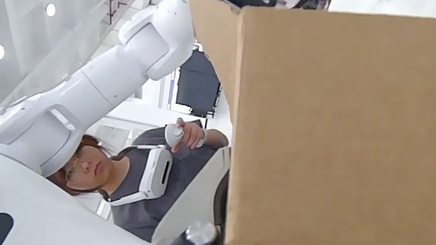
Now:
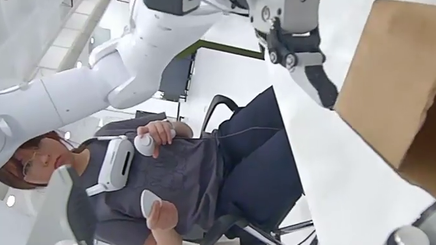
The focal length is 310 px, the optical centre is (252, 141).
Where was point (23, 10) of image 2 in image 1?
[66, 26]
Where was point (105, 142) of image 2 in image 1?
[145, 151]
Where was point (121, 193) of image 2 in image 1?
[160, 201]
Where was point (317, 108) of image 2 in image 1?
hidden
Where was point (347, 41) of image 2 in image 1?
hidden
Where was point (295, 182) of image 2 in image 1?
hidden
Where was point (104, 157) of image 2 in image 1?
[144, 166]
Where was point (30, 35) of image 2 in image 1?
[70, 49]
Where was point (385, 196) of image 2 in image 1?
hidden
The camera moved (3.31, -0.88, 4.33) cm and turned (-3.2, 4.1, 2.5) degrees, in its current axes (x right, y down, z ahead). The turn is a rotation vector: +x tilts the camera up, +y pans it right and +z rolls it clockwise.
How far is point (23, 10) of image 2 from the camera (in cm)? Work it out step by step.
Match in image 1: (66, 26)
Lens distortion: too large to triangulate
Estimated depth: about 509.5 cm
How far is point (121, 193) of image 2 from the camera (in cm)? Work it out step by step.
Match in image 1: (160, 201)
Lens distortion: small
Without the rotation = (160, 201) rotated by (3.2, -4.1, -2.5) degrees = (139, 189)
Parallax in x = 139 - 121 = 18 px
Pixels from centre = 139 - 252 = -113 px
Depth = (focal length * move right - pixels from centre * move ahead) / parallax = (310 * 3.31 - (-113) * 4.33) / 18 = (1026.1 - (-489.29)) / 18 = 1515.39 / 18 = 84.2 cm
